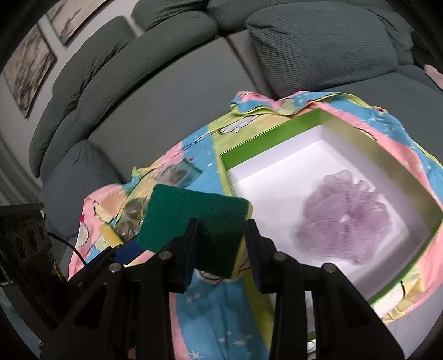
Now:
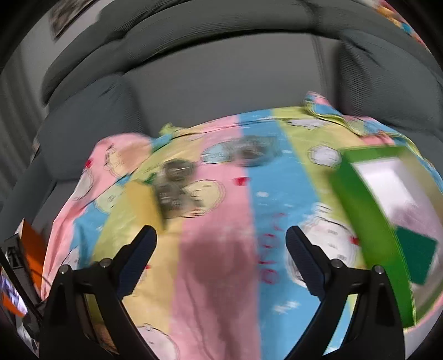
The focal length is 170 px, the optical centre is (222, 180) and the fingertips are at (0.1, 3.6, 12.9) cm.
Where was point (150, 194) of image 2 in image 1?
[112, 231]
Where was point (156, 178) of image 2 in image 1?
[121, 217]
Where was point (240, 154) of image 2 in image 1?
[167, 183]
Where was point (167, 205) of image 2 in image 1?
[124, 236]
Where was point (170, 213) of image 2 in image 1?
[127, 241]
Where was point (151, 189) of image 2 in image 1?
[111, 227]
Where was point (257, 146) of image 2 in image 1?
[174, 173]
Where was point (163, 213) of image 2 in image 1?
[123, 241]
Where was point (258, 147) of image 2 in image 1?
[175, 173]
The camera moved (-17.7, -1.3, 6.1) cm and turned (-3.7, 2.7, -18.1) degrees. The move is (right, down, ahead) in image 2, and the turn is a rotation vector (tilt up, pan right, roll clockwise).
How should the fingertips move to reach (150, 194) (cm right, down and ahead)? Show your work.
Match in image 1: (112, 231)
Lens distortion: too large to triangulate
Depth ≈ 24.1 cm
Right of the camera ≈ -10.9 cm
Down from the camera ≈ 2.1 cm
From the fingertips = (right, down, depth) - fingertips = (-10.9, 2.1, 24.1) - (0.1, 3.6, 12.9) = (-11.0, -1.5, 11.2) cm
Between the fingers? no
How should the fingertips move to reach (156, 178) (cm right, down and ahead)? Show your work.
Match in image 1: (121, 217)
Lens distortion: too large to triangulate
Depth ≈ 33.8 cm
Right of the camera ≈ -14.0 cm
Down from the camera ≈ -0.5 cm
From the fingertips = (right, down, depth) - fingertips = (-14.0, -0.5, 33.8) - (0.1, 3.6, 12.9) = (-14.1, -4.1, 20.9) cm
Between the fingers? no
